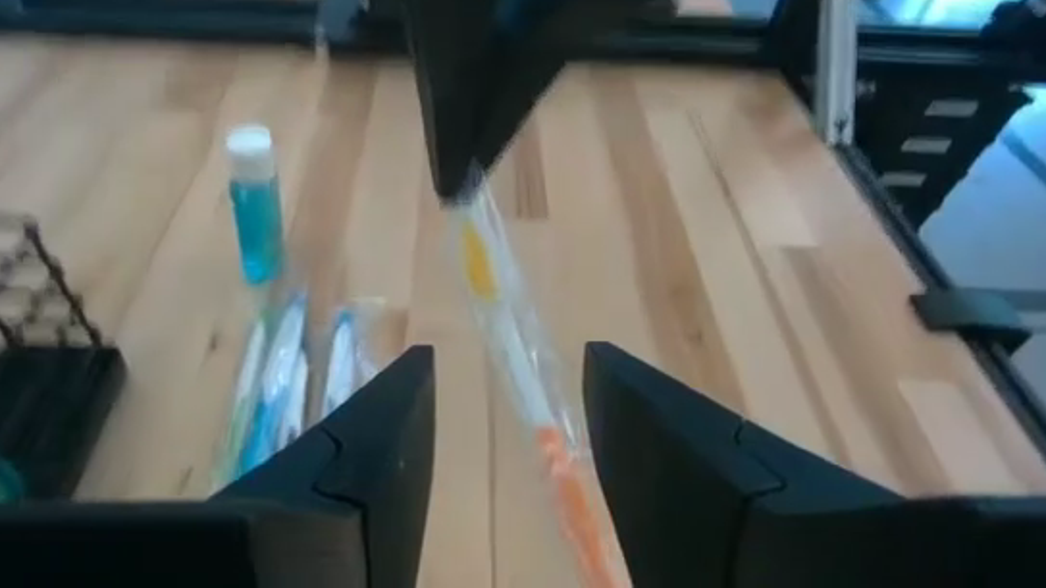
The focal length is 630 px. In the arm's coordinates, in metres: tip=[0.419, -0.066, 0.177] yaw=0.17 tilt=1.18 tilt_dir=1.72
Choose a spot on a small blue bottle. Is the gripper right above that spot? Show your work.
Small blue bottle: at (255, 180)
Where the gripper would land: below the picture
Error right in the picture ≈ -0.110 m
Error up in the picture ≈ 0.189 m
Picture right, in the arm's axes = (cos(yaw), sin(yaw)) = (cos(0.17), sin(0.17)) = (0.986, 0.169)
Picture up, in the arm's axes = (-sin(yaw), cos(yaw)) = (-0.169, 0.986)
Move = error right * picture right + error up * picture up = -0.110 * (0.986, 0.169) + 0.189 * (-0.169, 0.986) = (-0.140, 0.168) m
Target = tip + move = (0.419, -0.066) + (-0.140, 0.168) = (0.279, 0.102) m
Distance to move = sqrt((-0.140)^2 + 0.168^2) = 0.219 m
Lined up (within 0.02 m)? 0.219 >= 0.02, so no
